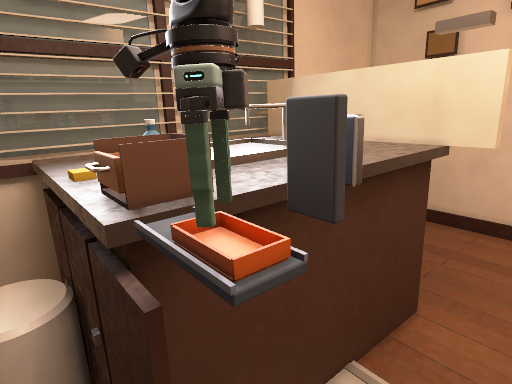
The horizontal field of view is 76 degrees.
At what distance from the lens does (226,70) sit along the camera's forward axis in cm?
31.3

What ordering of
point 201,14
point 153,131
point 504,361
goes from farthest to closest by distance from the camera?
1. point 504,361
2. point 153,131
3. point 201,14

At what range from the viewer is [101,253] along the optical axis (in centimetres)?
83.2

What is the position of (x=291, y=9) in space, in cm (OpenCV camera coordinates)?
(27.9, -143.4, 257.2)

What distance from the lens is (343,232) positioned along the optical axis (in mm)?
1256

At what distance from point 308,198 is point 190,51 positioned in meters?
0.37

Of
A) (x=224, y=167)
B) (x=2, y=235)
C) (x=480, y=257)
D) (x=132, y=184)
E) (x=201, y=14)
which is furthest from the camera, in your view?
(x=480, y=257)

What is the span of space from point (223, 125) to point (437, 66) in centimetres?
157.6

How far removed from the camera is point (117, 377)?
0.92m

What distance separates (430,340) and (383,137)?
1.07 m

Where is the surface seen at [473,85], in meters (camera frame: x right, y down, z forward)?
(0.972, -0.476, 1.463)

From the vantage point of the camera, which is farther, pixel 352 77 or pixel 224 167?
pixel 352 77

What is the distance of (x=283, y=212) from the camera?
40.54 inches

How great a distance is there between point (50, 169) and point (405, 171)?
60.20 inches

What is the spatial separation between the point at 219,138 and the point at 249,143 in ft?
5.12

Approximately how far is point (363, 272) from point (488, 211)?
210.4 cm

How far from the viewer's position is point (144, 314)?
0.58 m

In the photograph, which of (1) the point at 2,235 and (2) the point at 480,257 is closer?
(1) the point at 2,235

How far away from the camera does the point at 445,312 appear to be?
1.82 m

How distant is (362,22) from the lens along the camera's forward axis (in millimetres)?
3214

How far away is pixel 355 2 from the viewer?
3.10 meters

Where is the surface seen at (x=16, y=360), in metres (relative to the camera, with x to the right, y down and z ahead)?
(-0.755, 0.531, 1.032)

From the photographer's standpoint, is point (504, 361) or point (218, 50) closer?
point (218, 50)
